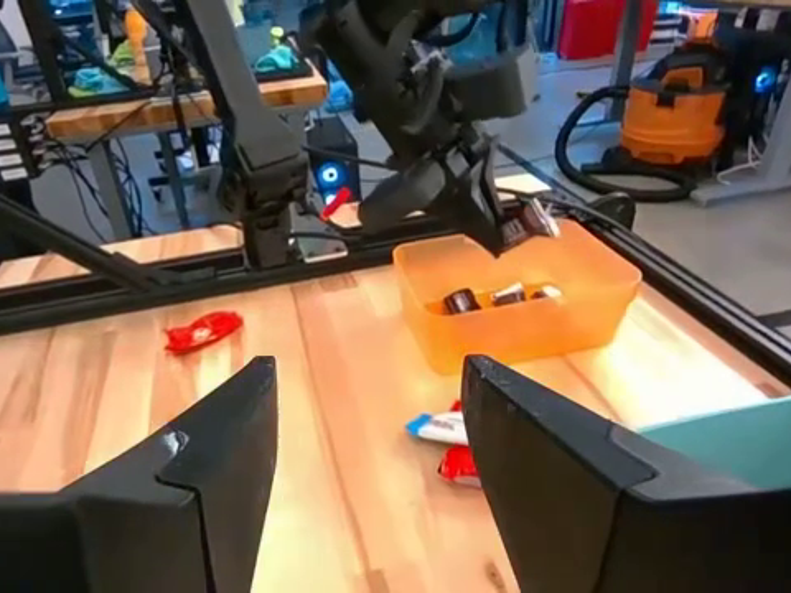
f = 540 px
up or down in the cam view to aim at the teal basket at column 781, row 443 down
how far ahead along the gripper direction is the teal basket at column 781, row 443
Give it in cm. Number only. 15.6
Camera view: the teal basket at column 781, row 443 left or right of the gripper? right
